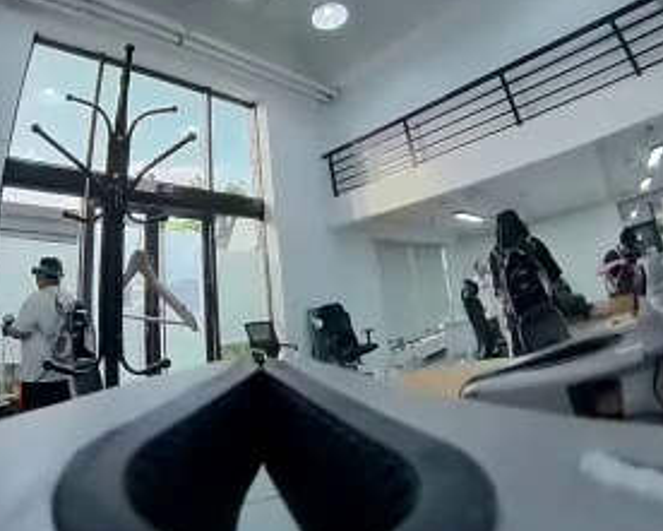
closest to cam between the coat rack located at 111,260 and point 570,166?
The coat rack located at 111,260.
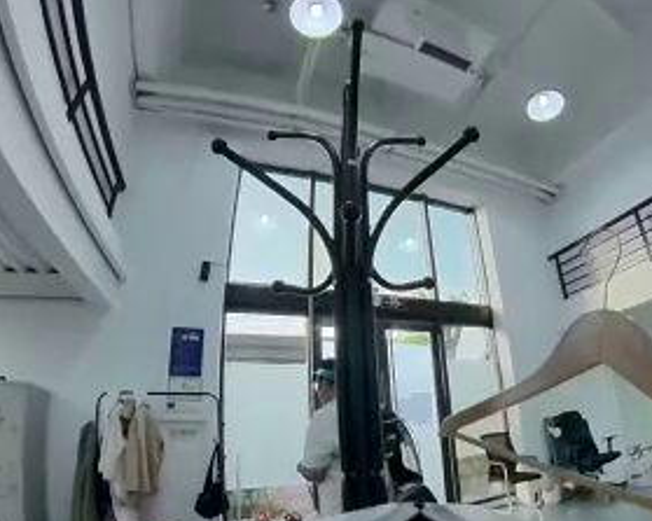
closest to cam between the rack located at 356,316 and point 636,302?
The rack located at 356,316.
